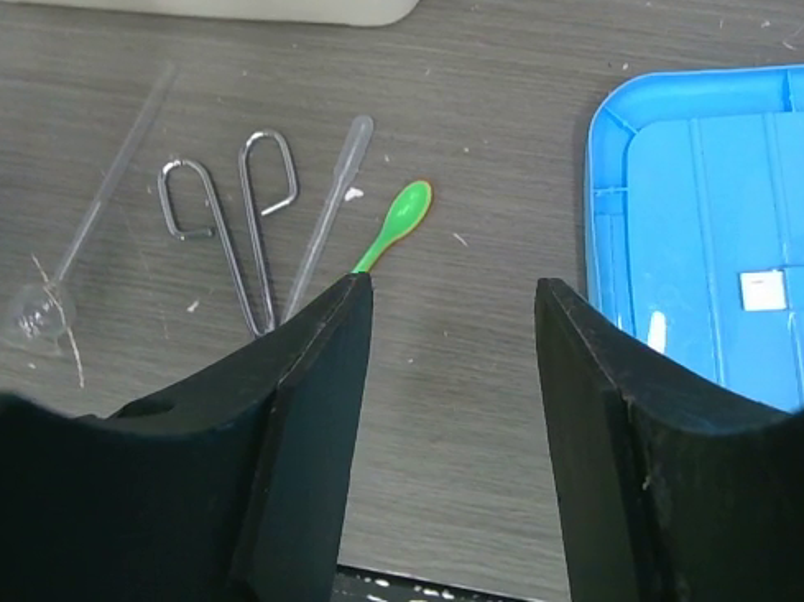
What lateral offset separates the pipette at pixel [355, 145] from the gripper's fingertips? Answer: For the pipette at pixel [355, 145]: 0.057 meters to the left.
how far do the fingers have to go forward to get to the pipette at pixel [355, 145] Answer: Around 0.179 meters forward.
